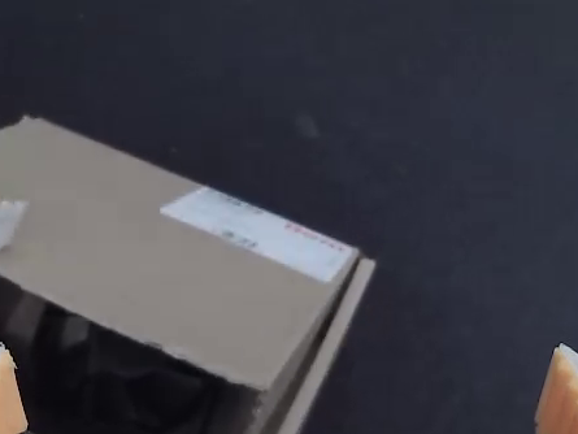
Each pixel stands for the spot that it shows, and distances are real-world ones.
Q1. What's the length of the vector from pixel x=62, y=46 to pixel x=348, y=112?
A1. roughly 8.0 inches

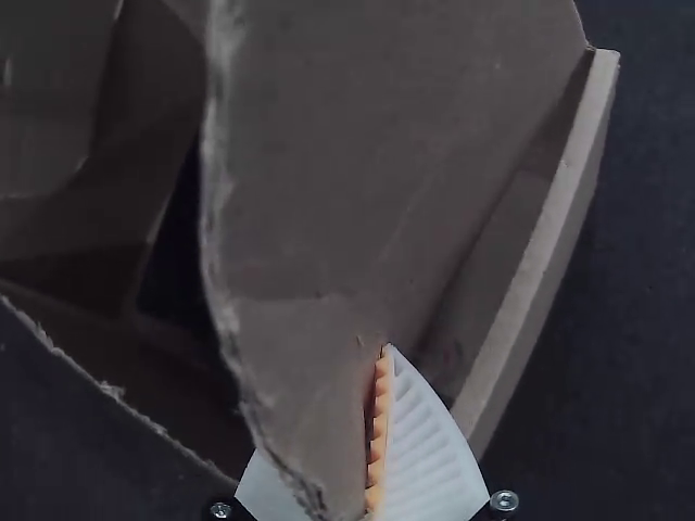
Q2. What's the length of the vector from pixel x=636, y=192 to pixel x=586, y=345?
A2. roughly 2.5 inches

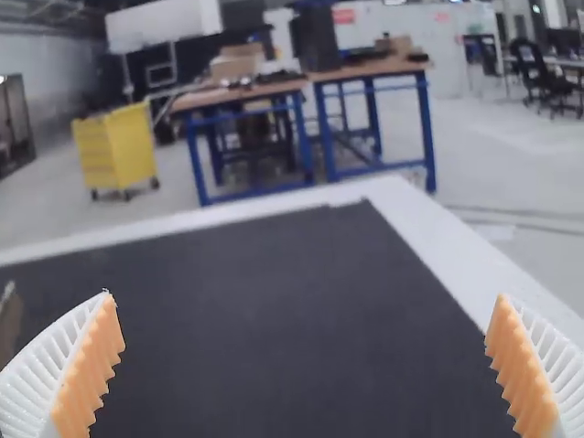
Q3. What's the length of the vector from pixel x=519, y=185 to pixel x=48, y=100?
A3. roughly 265.3 inches

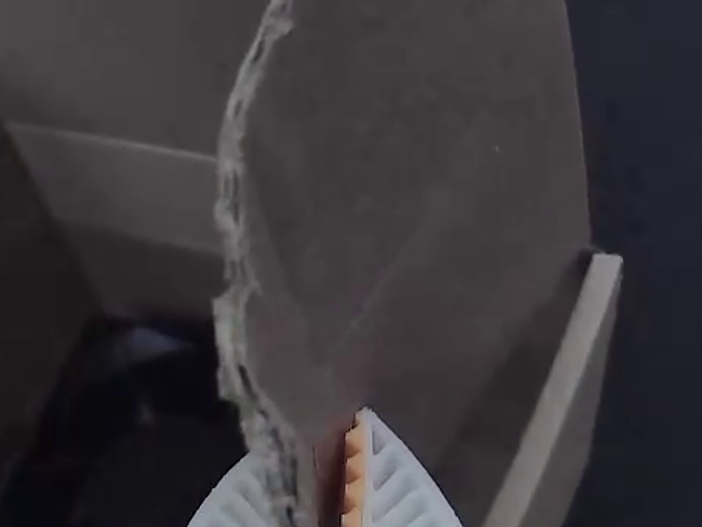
Q4. What's the length of the vector from pixel x=653, y=36 to pixel x=580, y=492?
A4. roughly 6.7 inches

